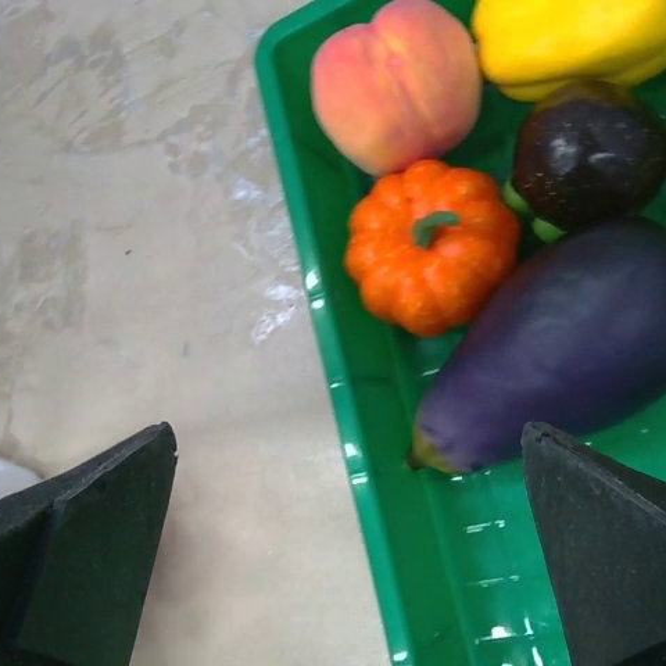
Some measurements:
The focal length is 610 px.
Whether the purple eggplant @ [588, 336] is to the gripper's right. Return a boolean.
true
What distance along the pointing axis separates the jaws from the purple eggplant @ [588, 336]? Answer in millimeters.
That'd be 70 millimeters.
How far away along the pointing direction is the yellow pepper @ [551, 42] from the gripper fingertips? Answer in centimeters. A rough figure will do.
About 18 centimeters.
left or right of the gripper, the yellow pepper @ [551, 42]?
Should be right.
